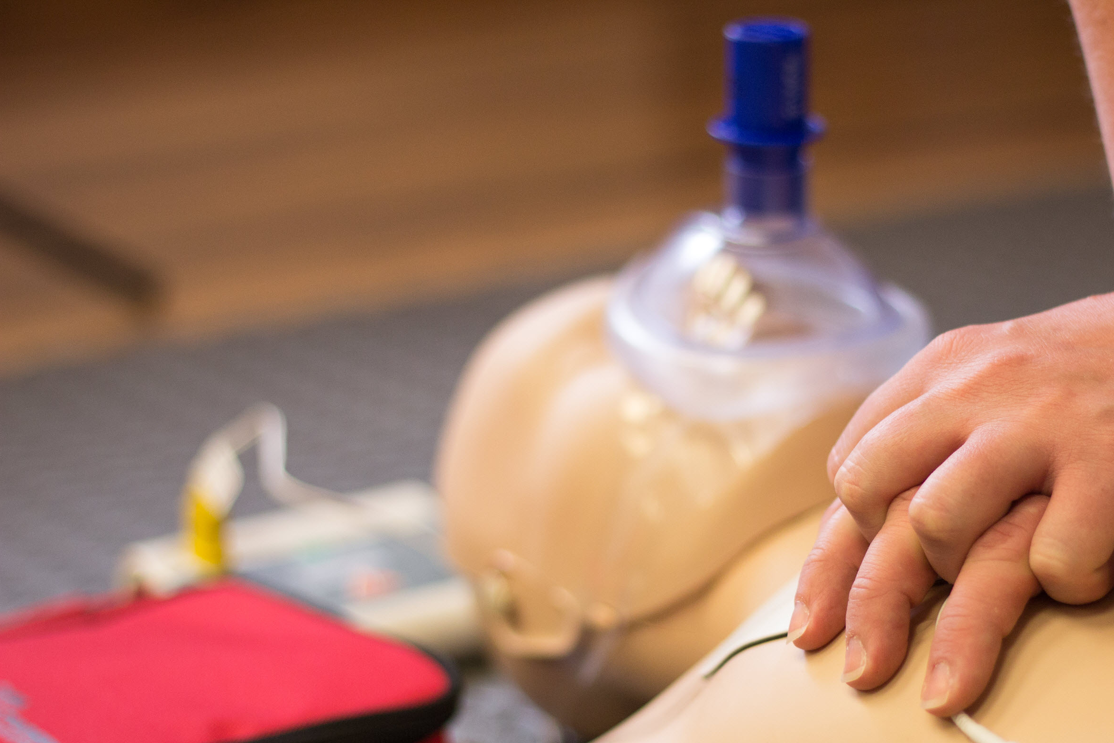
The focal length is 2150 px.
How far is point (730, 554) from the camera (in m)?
1.001
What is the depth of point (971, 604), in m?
0.721
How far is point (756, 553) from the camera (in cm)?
99.7
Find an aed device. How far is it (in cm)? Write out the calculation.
Pixel: (314, 543)
Opposite edges: (183, 500), (473, 597)
Size in pixels = √((473 - 183)² + (597 - 500)²) = 306 px
True size ≈ 19.0 cm
Distance from the camera = focal length × true size / size in pixels = 2150 × 19.0 / 306 = 133.5 cm
